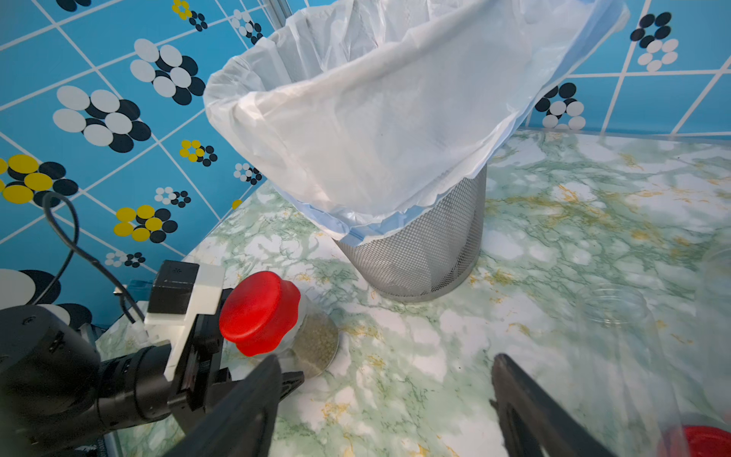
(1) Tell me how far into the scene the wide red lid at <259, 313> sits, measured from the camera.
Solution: 230 mm
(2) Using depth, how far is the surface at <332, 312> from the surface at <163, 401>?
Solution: 186 mm
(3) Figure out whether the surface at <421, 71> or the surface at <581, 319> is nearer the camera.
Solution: the surface at <421, 71>
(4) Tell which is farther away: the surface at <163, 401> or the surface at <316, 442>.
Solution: the surface at <316, 442>
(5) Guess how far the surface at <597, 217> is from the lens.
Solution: 335 mm
